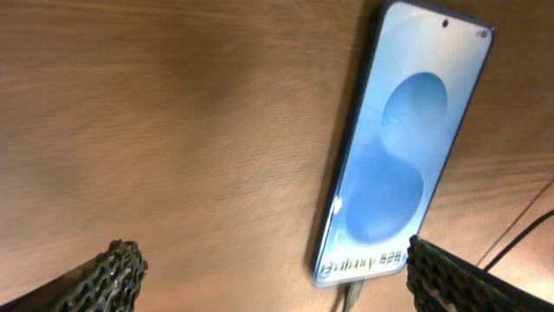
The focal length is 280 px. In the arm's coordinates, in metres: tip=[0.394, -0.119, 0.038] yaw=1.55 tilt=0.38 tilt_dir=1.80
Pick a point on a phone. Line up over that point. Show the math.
Phone: at (420, 72)
Where the gripper would land: (242, 198)
Offset right in the image ~ 0.088 m
Offset up in the image ~ 0.056 m
Image right, in the arm's axes = (cos(yaw), sin(yaw)) = (cos(1.55), sin(1.55)) = (0.021, 1.000)
Image up, in the arm's axes = (-sin(yaw), cos(yaw)) = (-1.000, 0.021)
Move = offset right * image right + offset up * image up = 0.088 * (0.021, 1.000) + 0.056 * (-1.000, 0.021) = (-0.054, 0.089) m
Goal = tip + move = (0.394, -0.119) + (-0.054, 0.089) = (0.340, -0.030) m
Length of the move = sqrt((-0.054)**2 + 0.089**2) = 0.104 m
Lined up before the move (within 0.02 m)? 0.104 >= 0.02, so no
